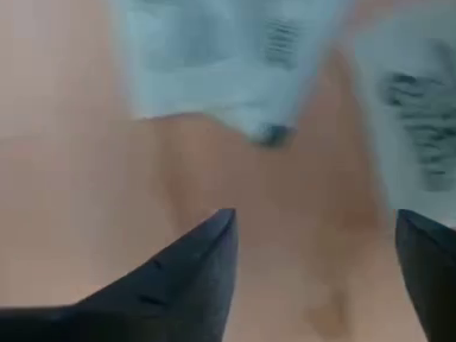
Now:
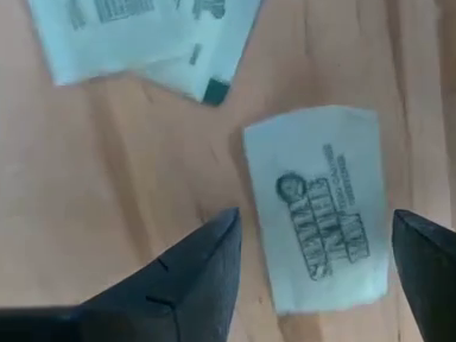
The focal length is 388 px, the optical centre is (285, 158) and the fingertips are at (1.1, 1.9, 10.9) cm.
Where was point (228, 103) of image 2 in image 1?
[287, 148]
